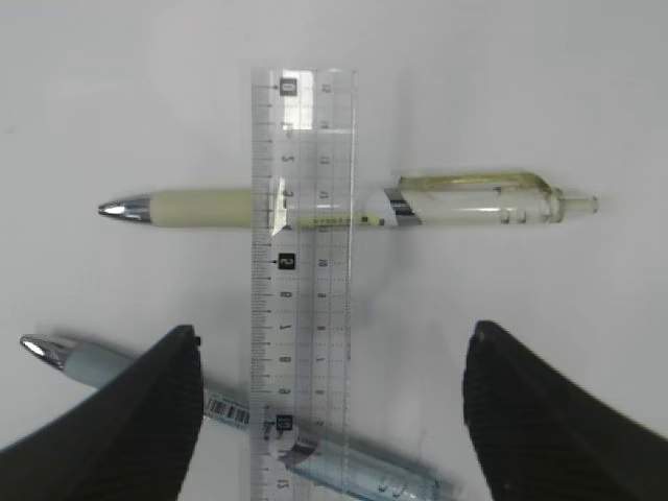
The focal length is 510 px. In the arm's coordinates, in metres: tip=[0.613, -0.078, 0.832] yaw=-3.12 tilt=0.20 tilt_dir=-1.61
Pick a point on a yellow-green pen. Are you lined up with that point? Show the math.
Yellow-green pen: pixel (344, 206)
Where the gripper would land: (327, 291)
Offset right in the picture ≈ 0.006 m
Offset up in the picture ≈ 0.025 m
Picture right, in the arm's axes = (cos(yaw), sin(yaw)) = (cos(-3.12), sin(-3.12)) = (-1.000, -0.022)
Picture up, in the arm's axes = (-sin(yaw), cos(yaw)) = (0.022, -1.000)
Move = offset right * picture right + offset up * picture up = 0.006 * (-1.000, -0.022) + 0.025 * (0.022, -1.000) = (-0.005, -0.025) m
Goal = tip + move = (0.613, -0.078) + (-0.005, -0.025) = (0.608, -0.103) m
Length of the move = sqrt((-0.005)^2 + (-0.025)^2) = 0.025 m
Lined up (within 0.02 m)? 0.025 >= 0.02, so no
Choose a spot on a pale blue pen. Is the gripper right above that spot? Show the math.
Pale blue pen: pixel (344, 470)
Where the gripper would land: (327, 291)
Offset right in the picture ≈ 0.006 m
Offset up in the picture ≈ -0.059 m
Picture right, in the arm's axes = (cos(yaw), sin(yaw)) = (cos(-3.12), sin(-3.12)) = (-1.000, -0.022)
Picture up, in the arm's axes = (-sin(yaw), cos(yaw)) = (0.022, -1.000)
Move = offset right * picture right + offset up * picture up = 0.006 * (-1.000, -0.022) + (-0.059) * (0.022, -1.000) = (-0.007, 0.059) m
Goal = tip + move = (0.613, -0.078) + (-0.007, 0.059) = (0.606, -0.019) m
Length of the move = sqrt((-0.007)^2 + 0.059^2) = 0.059 m
Lined up (within 0.02 m)? 0.059 >= 0.02, so no
